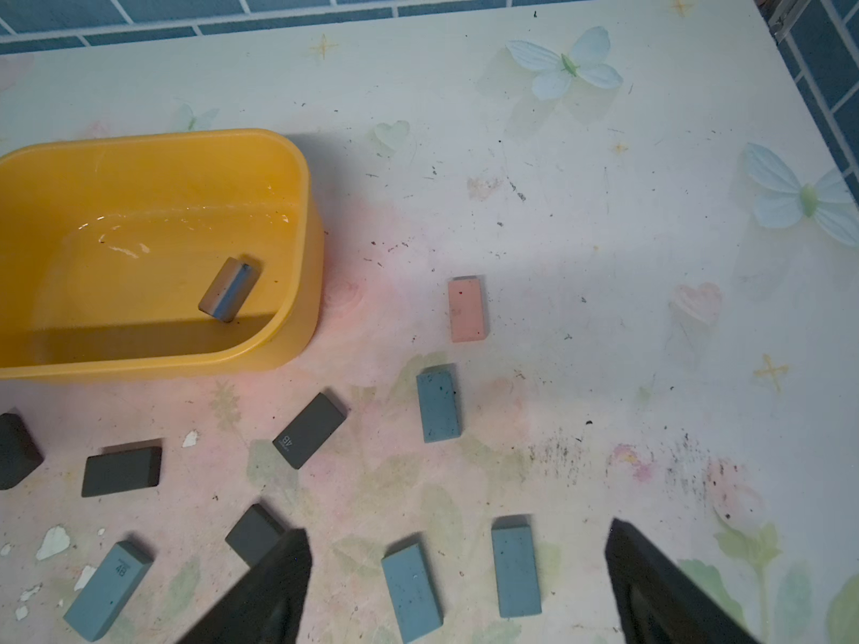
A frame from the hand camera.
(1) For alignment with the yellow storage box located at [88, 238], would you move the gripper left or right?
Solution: Left
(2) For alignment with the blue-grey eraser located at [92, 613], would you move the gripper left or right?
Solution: Left
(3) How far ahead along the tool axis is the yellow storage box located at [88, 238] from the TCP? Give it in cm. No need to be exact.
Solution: 24 cm
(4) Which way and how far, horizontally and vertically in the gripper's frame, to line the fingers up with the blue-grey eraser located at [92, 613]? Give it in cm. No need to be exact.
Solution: 22 cm to the left; 15 cm down
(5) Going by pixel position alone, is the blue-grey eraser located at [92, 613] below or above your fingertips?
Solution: Below
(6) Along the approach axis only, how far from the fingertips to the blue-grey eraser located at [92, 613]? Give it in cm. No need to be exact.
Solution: 6 cm
